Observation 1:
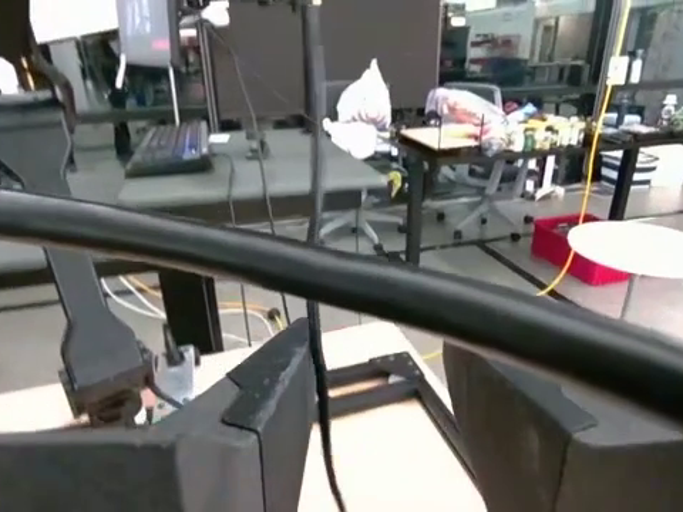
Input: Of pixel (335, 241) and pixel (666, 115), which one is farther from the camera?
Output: pixel (335, 241)
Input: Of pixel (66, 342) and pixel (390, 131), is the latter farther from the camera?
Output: yes
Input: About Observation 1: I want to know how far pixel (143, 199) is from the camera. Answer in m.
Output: 0.74 meters
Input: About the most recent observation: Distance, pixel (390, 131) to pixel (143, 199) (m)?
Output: 2.10 meters
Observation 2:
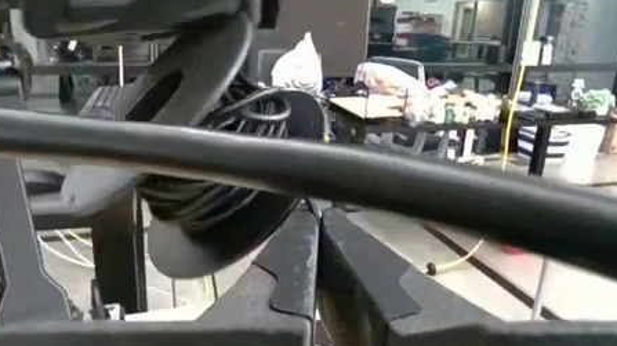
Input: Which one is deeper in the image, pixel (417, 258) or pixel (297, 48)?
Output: pixel (297, 48)
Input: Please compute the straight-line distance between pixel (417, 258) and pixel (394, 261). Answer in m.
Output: 2.55 meters
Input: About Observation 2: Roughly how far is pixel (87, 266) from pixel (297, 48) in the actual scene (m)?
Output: 1.89 meters
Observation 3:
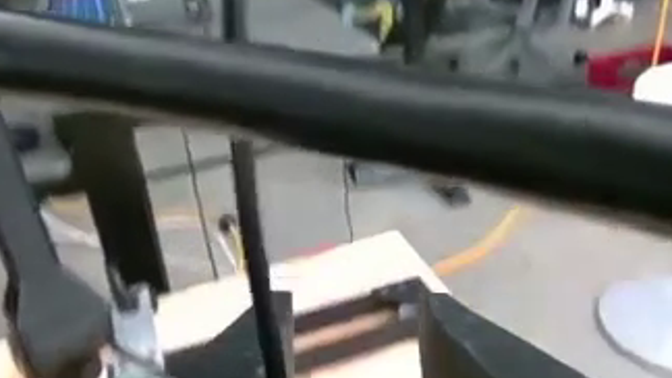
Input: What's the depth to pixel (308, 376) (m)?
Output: 0.67 meters
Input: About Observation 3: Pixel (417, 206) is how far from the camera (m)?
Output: 2.43 meters
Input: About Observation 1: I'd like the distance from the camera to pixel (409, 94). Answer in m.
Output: 3.19 meters
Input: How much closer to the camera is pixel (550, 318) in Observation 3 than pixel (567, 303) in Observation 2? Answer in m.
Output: 0.32 meters
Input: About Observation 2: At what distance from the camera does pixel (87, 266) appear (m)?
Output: 2.13 meters
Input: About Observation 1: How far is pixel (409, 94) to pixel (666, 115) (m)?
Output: 1.52 meters
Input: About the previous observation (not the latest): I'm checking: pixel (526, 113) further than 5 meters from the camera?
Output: no
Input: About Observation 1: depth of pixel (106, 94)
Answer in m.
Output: 3.17 meters
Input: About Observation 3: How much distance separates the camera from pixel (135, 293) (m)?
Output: 0.77 meters
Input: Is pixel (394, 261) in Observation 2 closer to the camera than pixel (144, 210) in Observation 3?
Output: yes
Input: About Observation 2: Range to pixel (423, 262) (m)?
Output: 2.49 meters
